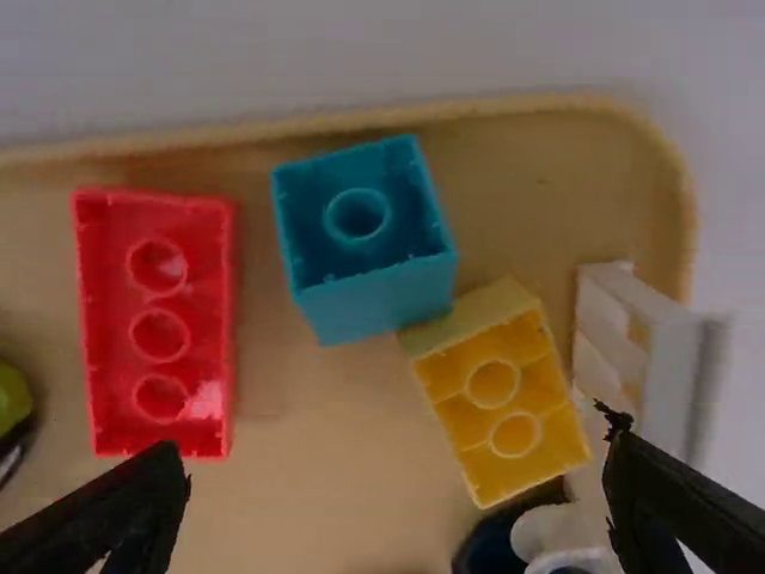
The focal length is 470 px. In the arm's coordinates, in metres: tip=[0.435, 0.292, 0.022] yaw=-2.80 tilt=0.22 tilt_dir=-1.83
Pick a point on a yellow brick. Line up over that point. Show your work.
Yellow brick: pixel (508, 411)
Spot straight below the gripper: (376, 376)
Offset right in the picture ≈ 0.031 m
Offset up in the picture ≈ 0.000 m
Picture right, in the arm's axes = (cos(yaw), sin(yaw)) = (cos(-2.80), sin(-2.80)) = (-0.942, -0.335)
Picture up, in the arm's axes = (-sin(yaw), cos(yaw)) = (0.335, -0.942)
Move = offset right × picture right + offset up × picture up = 0.031 × (-0.942, -0.335) + 0.000 × (0.335, -0.942) = (-0.029, -0.010) m
New position = tip + move = (0.435, 0.292) + (-0.029, -0.010) = (0.406, 0.282) m
Length of the move = √((-0.029)² + (-0.010)²) = 0.031 m
Lined up before moving (within 0.02 m)? 0.031 ≥ 0.02, so no
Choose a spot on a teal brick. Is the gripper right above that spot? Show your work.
Teal brick: pixel (360, 280)
Spot straight below the gripper: (376, 376)
Offset right in the picture ≈ -0.005 m
Offset up in the picture ≈ 0.036 m
Picture right, in the arm's axes = (cos(yaw), sin(yaw)) = (cos(-2.80), sin(-2.80)) = (-0.942, -0.335)
Picture up, in the arm's axes = (-sin(yaw), cos(yaw)) = (0.335, -0.942)
Move = offset right × picture right + offset up × picture up = -0.005 × (-0.942, -0.335) + 0.036 × (0.335, -0.942) = (0.017, -0.032) m
New position = tip + move = (0.435, 0.292) + (0.017, -0.032) = (0.452, 0.260) m
Length of the move = √(0.017² + (-0.032)²) = 0.036 m
Lined up (within 0.02 m)? 0.036 ≥ 0.02, so no
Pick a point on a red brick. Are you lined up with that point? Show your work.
Red brick: pixel (190, 359)
Spot straight below the gripper: (376, 376)
Offset right in the picture ≈ -0.047 m
Offset up in the picture ≈ 0.012 m
Picture right, in the arm's axes = (cos(yaw), sin(yaw)) = (cos(-2.80), sin(-2.80)) = (-0.942, -0.335)
Picture up, in the arm's axes = (-sin(yaw), cos(yaw)) = (0.335, -0.942)
Move = offset right × picture right + offset up × picture up = -0.047 × (-0.942, -0.335) + 0.012 × (0.335, -0.942) = (0.048, 0.004) m
New position = tip + move = (0.435, 0.292) + (0.048, 0.004) = (0.483, 0.296) m
Length of the move = √(0.048² + 0.004²) = 0.048 m
Lined up (within 0.02 m)? 0.048 ≥ 0.02, so no
